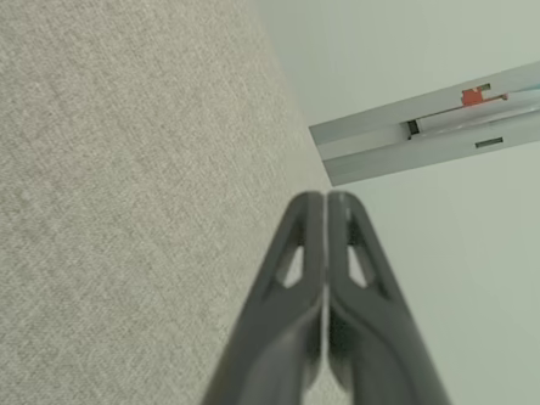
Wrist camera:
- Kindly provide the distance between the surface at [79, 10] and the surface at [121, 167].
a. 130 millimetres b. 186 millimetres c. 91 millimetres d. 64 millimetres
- d
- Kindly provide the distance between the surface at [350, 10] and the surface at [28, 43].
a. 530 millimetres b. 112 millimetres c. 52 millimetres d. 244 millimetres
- a
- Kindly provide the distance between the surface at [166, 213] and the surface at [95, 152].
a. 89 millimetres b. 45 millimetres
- b
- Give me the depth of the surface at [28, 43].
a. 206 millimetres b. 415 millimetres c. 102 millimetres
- a
